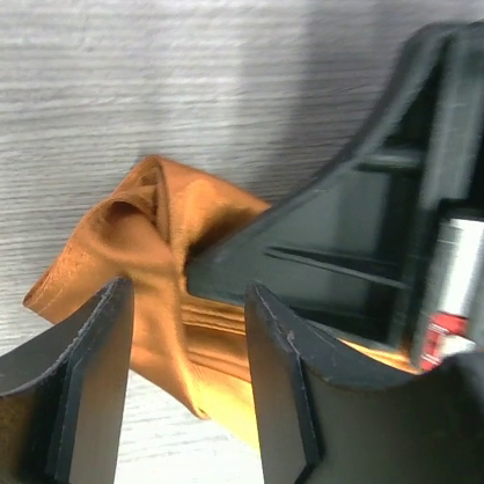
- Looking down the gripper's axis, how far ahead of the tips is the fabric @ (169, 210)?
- ~3.6 centimetres
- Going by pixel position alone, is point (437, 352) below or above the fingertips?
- below
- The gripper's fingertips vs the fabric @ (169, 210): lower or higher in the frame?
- lower
